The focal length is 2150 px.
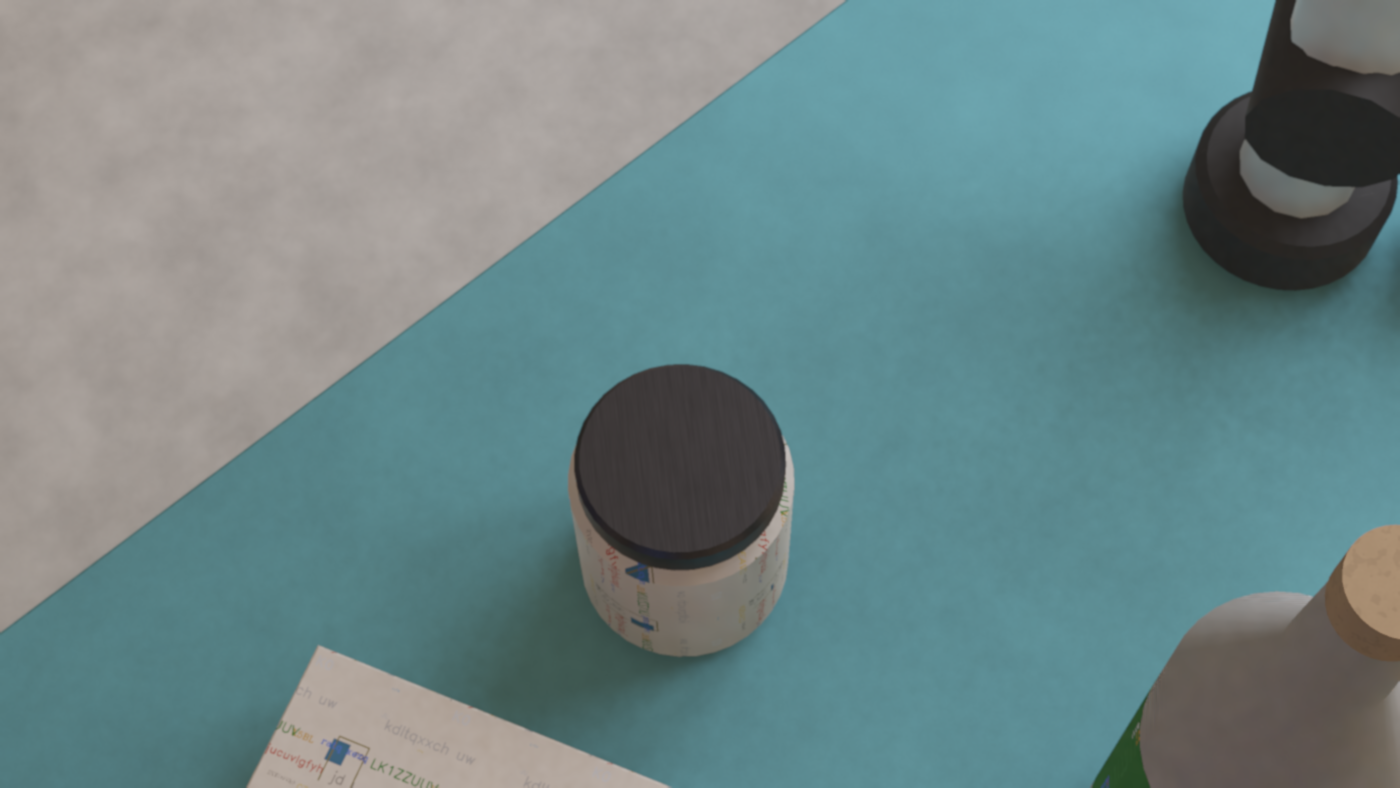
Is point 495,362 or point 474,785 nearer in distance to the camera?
point 474,785

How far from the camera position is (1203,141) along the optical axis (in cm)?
89.2

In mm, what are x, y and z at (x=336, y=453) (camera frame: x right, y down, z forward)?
(-147, 24, 873)

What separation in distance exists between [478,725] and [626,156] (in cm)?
108.8

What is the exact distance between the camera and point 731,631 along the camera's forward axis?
81.5 cm

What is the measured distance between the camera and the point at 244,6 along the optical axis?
1.879 metres

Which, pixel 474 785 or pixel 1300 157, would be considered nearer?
pixel 474 785

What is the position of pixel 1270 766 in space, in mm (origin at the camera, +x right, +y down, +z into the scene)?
(159, 104, 600)

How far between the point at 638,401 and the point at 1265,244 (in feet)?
0.917

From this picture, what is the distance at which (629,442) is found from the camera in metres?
0.757

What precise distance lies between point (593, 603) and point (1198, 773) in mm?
285

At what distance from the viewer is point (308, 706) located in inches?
30.51

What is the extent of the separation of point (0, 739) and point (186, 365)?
935mm

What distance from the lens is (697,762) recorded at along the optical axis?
81.8 cm

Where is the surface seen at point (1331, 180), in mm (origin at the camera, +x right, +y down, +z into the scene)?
(242, -82, 826)

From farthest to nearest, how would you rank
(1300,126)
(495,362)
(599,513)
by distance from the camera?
(495,362) > (1300,126) > (599,513)

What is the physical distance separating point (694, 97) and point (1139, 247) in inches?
38.01

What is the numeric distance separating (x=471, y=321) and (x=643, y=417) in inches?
6.29

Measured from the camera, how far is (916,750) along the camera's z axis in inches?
32.25

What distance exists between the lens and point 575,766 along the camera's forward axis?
76.5 cm

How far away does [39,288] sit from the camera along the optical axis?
1765mm

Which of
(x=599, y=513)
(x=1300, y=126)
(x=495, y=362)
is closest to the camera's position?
(x=599, y=513)
